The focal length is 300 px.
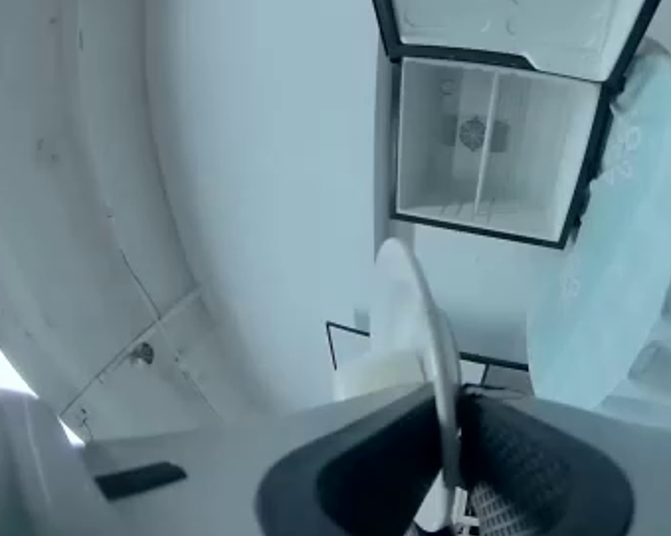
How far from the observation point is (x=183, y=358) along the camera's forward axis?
2573 millimetres

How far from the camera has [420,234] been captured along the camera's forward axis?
140.6 cm

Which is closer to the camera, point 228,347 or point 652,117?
point 652,117

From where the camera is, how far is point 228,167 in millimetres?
1615

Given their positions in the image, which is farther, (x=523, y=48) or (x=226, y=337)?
(x=226, y=337)

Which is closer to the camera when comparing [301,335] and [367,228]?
[367,228]

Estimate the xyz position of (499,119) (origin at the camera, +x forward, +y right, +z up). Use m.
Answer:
(0.635, 0.407, 0.394)

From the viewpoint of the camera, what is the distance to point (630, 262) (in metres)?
0.288

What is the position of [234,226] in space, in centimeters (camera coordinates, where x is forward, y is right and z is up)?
(185.1, -60.5, 23.6)

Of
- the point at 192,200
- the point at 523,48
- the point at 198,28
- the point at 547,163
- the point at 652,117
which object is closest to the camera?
the point at 652,117

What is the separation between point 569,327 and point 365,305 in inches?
47.61

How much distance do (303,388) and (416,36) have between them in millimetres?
2725

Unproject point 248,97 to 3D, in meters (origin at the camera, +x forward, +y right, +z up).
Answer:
(1.318, -0.445, 0.760)

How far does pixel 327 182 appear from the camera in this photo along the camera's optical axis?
133.9 centimetres

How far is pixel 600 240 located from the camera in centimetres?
40.1

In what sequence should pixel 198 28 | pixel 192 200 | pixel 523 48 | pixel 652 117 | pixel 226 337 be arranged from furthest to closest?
1. pixel 226 337
2. pixel 192 200
3. pixel 198 28
4. pixel 523 48
5. pixel 652 117

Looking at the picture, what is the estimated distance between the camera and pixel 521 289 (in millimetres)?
1285

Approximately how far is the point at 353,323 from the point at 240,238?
839 millimetres

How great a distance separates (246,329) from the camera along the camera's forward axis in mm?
2512

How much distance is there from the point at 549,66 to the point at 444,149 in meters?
0.430

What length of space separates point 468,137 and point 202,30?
1.426m

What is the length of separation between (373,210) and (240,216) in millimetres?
849

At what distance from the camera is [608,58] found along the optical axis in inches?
10.24
